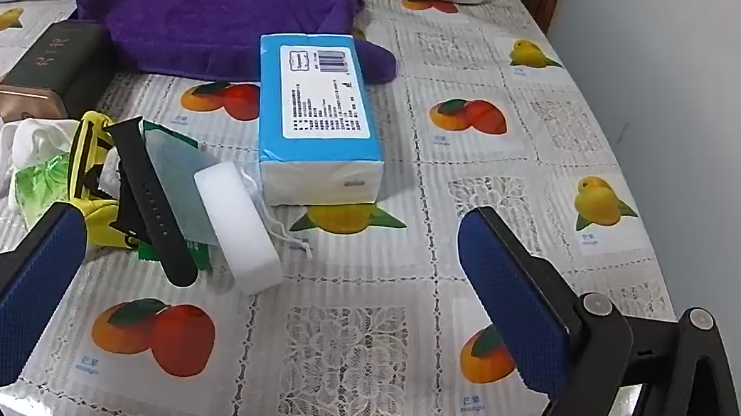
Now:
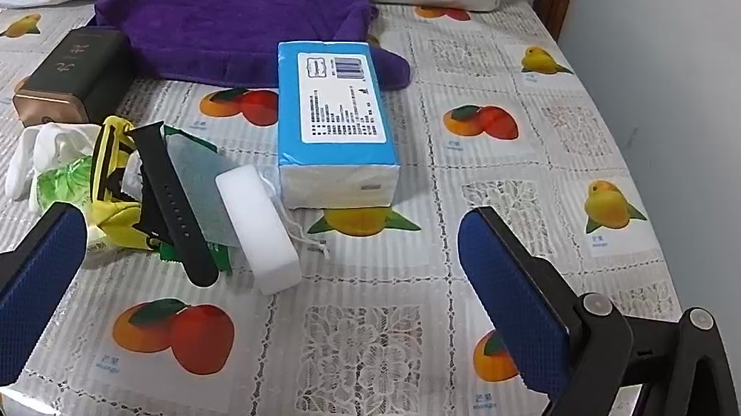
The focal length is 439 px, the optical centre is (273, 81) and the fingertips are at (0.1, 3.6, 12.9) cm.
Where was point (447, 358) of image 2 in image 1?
[433, 359]
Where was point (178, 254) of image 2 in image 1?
[156, 253]
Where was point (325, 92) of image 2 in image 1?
[308, 86]
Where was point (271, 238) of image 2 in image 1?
[251, 236]
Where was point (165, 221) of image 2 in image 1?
[143, 219]
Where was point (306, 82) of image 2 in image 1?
[288, 76]
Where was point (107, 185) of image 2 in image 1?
[85, 182]
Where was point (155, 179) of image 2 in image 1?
[133, 176]
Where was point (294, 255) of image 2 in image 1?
[274, 253]
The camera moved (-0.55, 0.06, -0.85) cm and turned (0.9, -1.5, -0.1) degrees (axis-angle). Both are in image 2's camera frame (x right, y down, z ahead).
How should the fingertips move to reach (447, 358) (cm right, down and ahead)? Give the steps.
Match in image 1: (433, 359)
Lens distortion: too large to triangulate
Depth ~ 22.8 cm
Right of the camera ~ 11.4 cm
Down from the camera ~ 18.1 cm
From the fingertips = (right, down, depth) - fingertips = (11.4, 18.1, 22.8) - (0.1, 3.6, 12.9) = (11.3, 14.5, 9.9) cm
Would the fingertips close on that exact spot? no
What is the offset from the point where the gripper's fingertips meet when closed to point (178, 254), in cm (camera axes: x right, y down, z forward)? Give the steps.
Match in image 1: (156, 253)
Lens distortion: too large to triangulate
Depth ~ 27.1 cm
Right of the camera ~ -6.3 cm
Down from the camera ~ 11.5 cm
From the fingertips = (right, down, depth) - fingertips = (-6.3, 11.5, 27.1) - (0.1, 3.6, 12.9) = (-6.4, 7.9, 14.2) cm
Would the fingertips close on that exact spot? no
